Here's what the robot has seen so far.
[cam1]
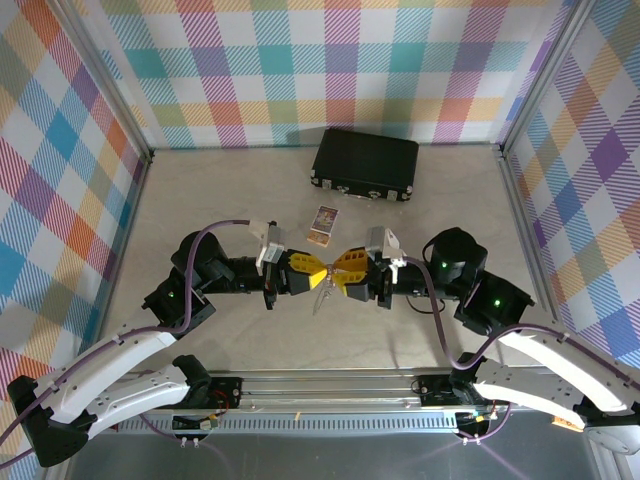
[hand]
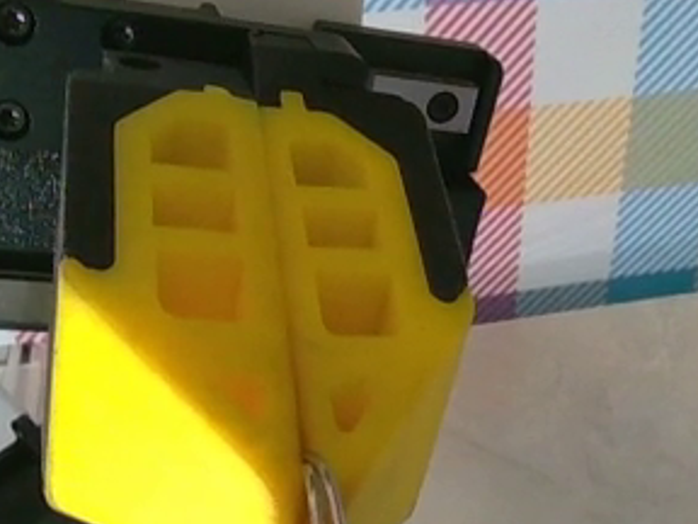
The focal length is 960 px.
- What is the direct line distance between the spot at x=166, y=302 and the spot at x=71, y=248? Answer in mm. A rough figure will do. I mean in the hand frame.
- Estimated: 12 mm.
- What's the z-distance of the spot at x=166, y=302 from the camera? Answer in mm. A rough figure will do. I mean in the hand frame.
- About 109 mm from the camera.
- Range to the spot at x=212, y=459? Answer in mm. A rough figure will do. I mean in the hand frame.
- 97 mm from the camera.
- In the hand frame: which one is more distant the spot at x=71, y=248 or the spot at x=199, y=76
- The spot at x=199, y=76 is farther.
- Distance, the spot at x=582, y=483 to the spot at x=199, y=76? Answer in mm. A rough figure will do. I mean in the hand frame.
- The distance is about 549 mm.
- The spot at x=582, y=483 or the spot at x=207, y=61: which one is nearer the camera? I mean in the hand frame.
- Going with the spot at x=207, y=61.
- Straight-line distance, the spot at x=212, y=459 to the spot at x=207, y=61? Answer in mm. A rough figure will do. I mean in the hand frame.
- I get 75 mm.
